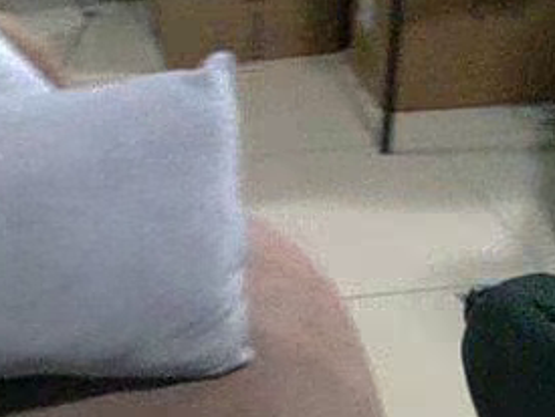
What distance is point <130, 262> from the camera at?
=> 61.0 cm
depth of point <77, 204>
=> 59.8 cm
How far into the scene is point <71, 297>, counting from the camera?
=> 59.5 cm
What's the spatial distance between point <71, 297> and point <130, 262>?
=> 5.1 cm
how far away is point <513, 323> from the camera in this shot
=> 9.3 cm
